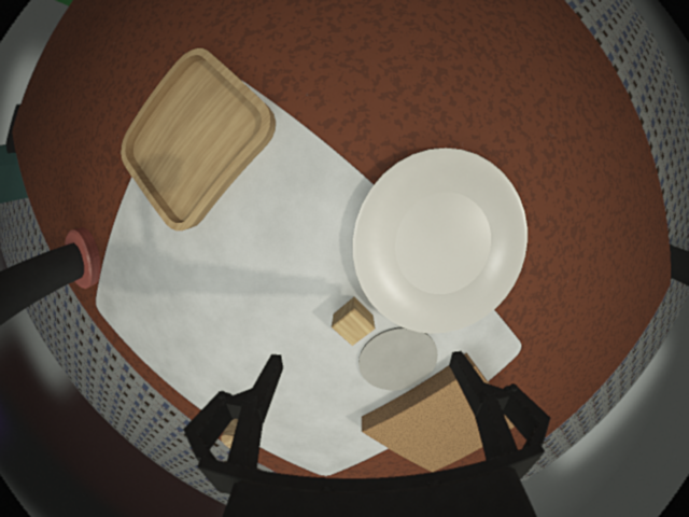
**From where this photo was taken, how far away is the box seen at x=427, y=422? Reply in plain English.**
From where the picture was taken, the box seen at x=427, y=422 is about 24.9 cm away.

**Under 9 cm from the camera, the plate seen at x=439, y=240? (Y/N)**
N

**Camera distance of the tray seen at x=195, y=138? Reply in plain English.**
The tray seen at x=195, y=138 sits 19.5 cm from the camera.

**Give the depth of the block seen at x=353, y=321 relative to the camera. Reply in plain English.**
Relative to the camera, the block seen at x=353, y=321 sits at a depth of 21.2 cm.

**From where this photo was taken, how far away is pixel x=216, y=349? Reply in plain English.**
The camera depth at pixel x=216, y=349 is 26.1 cm.

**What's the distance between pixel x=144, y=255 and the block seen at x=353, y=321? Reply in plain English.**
The vector from pixel x=144, y=255 to the block seen at x=353, y=321 has a length of 25.1 cm.

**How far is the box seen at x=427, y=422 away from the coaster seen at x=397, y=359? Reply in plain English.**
Going straight from the box seen at x=427, y=422 to the coaster seen at x=397, y=359 covers 10.1 cm.

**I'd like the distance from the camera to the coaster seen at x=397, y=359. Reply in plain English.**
From where the picture was taken, the coaster seen at x=397, y=359 is about 24.9 cm away.

